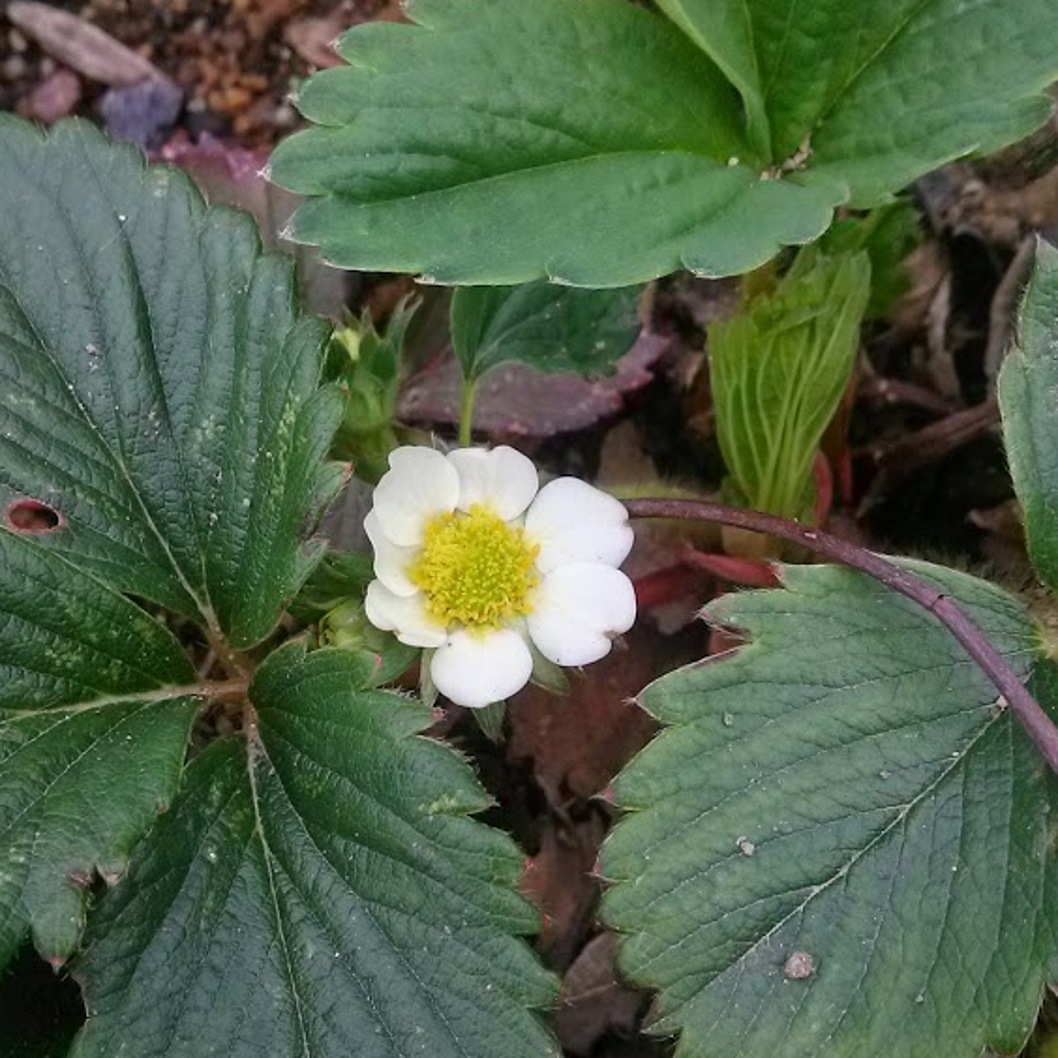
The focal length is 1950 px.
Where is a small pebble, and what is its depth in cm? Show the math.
Location: (143, 111)
Endpoints: (104, 122), (182, 102)
Size in the image = sqrt((182 - 104)^2 + (122 - 102)^2) = 81 px
Real size: about 1.1 cm
Distance = focal length * real size / size in the image = 1950 * 1.1 / 81 = 26.5 cm
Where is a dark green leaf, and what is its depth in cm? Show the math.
Location: (543, 327)
Endpoints: (453, 329), (638, 327)
Size in the image = sqrt((638 - 453)^2 + (329 - 327)^2) = 185 px
Real size: about 2.1 cm
Distance = focal length * real size / size in the image = 1950 * 2.1 / 185 = 22.1 cm
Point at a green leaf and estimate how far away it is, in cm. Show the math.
Location: (786, 376)
Endpoints: (749, 505), (824, 254)
Size in the image = sqrt((824 - 749)^2 + (505 - 254)^2) = 262 px
Real size: about 2.8 cm
Distance = focal length * real size / size in the image = 1950 * 2.8 / 262 = 20.8 cm
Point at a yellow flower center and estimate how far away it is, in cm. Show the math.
Location: (475, 569)
Endpoints: (424, 539), (531, 606)
Size in the image = sqrt((531 - 424)^2 + (606 - 539)^2) = 126 px
Real size: about 1.2 cm
Distance = focal length * real size / size in the image = 1950 * 1.2 / 126 = 18.6 cm
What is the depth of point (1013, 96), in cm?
19.2
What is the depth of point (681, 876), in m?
0.188
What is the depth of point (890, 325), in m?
0.248
